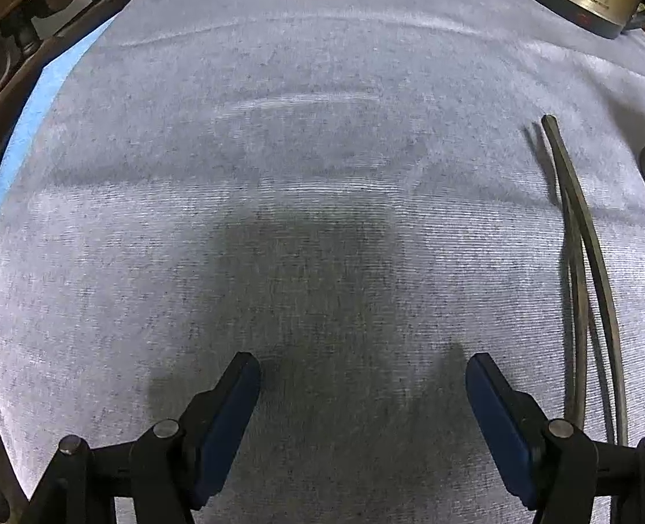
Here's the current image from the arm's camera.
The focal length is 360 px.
Can you see the dark chopsticks? (yes/no)
Yes.

does the camera sit more than 4 in from the spot at (416, 96)
(yes/no)
Yes.

Locate the grey tablecloth with one point.
(304, 194)

Which has the larger depth value, the spot at (321, 401) or the spot at (334, 69)?
spot at (334, 69)

